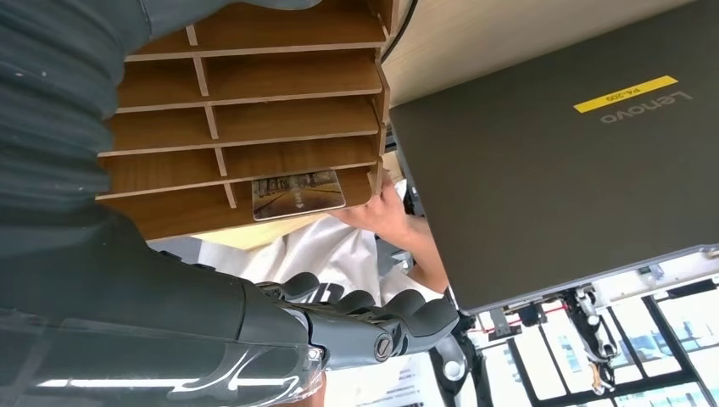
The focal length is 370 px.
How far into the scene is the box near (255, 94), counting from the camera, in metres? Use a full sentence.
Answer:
From the lens, the box near (255, 94) is about 0.200 m away.
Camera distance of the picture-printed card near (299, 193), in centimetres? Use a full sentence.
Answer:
The picture-printed card near (299, 193) has a depth from the camera of 22.7 cm.
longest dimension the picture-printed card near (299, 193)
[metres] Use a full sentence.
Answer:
The real-world length of the picture-printed card near (299, 193) comes to approximately 0.056 m.
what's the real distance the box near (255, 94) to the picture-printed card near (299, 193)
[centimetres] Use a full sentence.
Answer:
distance from the box near (255, 94) to the picture-printed card near (299, 193) is roughly 6.3 cm
